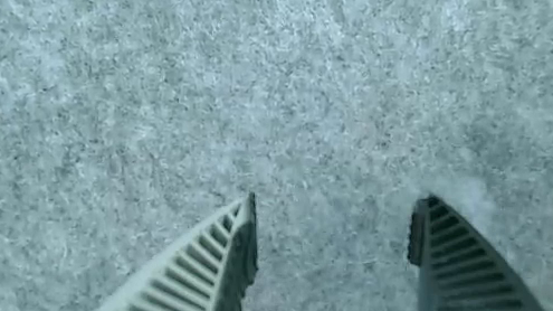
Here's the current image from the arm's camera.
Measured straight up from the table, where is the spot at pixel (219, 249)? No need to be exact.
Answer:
About 7 cm
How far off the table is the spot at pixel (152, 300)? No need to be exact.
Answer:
About 9 cm
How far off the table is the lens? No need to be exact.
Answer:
About 18 cm
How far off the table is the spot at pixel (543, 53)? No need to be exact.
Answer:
About 0 cm
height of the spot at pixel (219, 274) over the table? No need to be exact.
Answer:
About 8 cm
